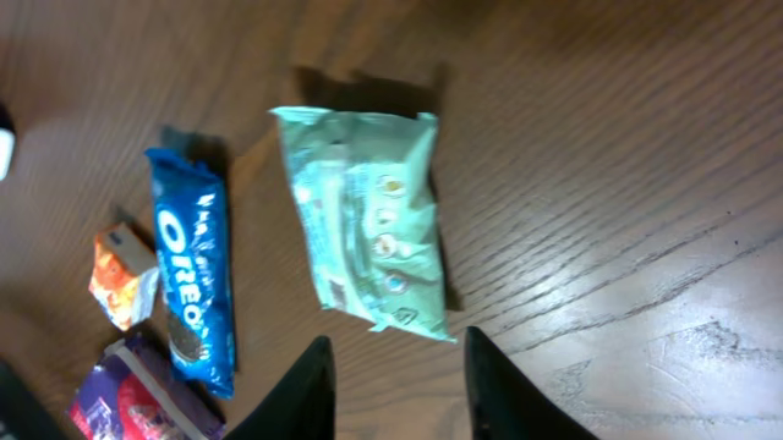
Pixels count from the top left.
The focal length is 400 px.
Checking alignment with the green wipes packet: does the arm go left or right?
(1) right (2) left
2
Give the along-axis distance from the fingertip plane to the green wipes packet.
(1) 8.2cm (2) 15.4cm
1
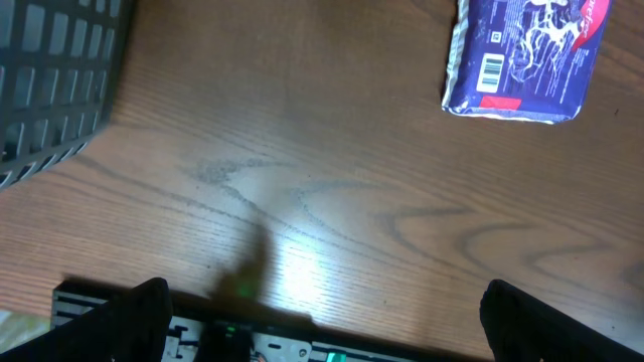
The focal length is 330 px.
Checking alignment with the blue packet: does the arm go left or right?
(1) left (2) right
2
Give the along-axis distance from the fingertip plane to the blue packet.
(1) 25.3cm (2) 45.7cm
1
